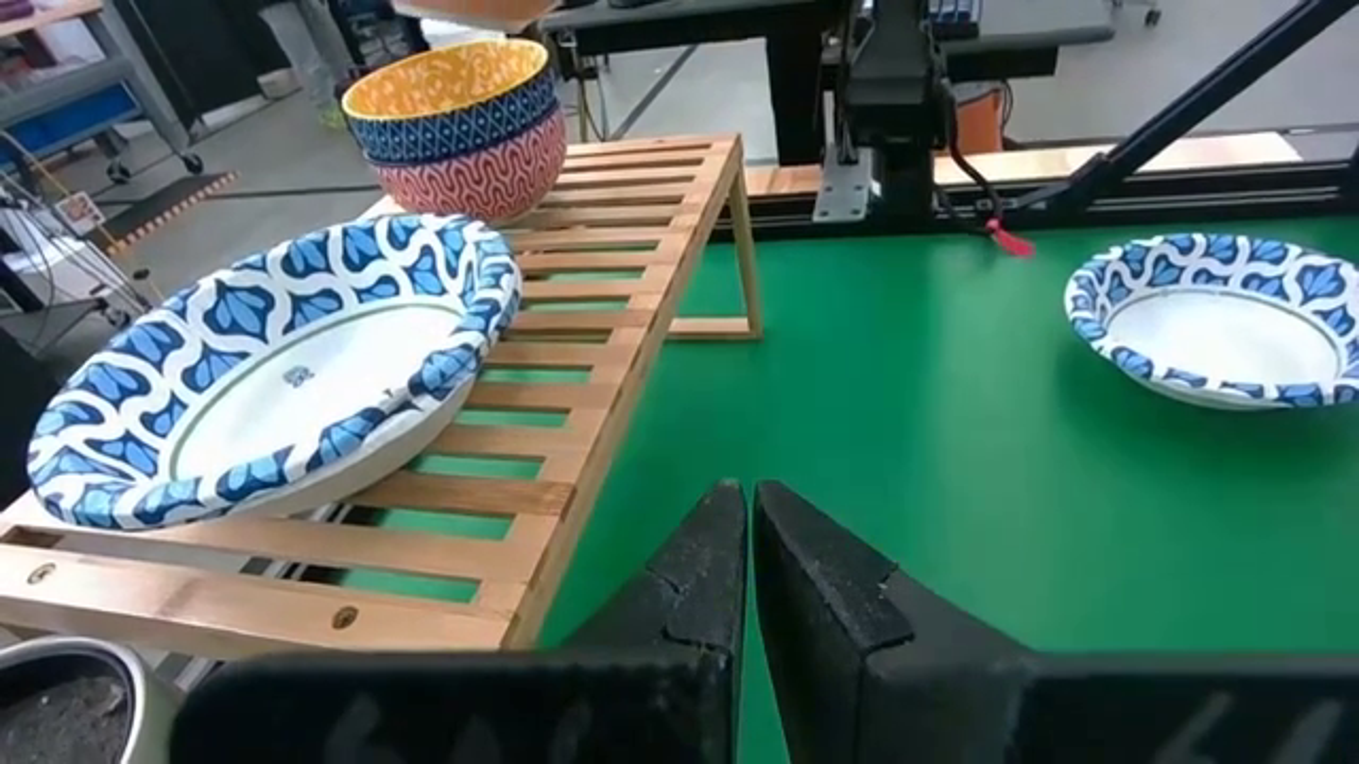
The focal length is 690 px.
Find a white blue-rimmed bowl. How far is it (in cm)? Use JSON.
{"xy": [277, 389], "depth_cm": 30.4}
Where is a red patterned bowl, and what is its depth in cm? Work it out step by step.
Pixel: (489, 183)
Endpoints: (398, 201), (564, 156)
Size in pixels = sqrt((564 - 398)^2 + (201 - 156)^2) = 172 px
Actual size ≈ 10.1 cm
Distance = focal length * actual size / size in pixels = 690 * 10.1 / 172 = 40.5 cm
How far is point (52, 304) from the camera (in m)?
2.688
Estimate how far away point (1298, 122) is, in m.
2.293
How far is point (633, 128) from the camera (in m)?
3.333
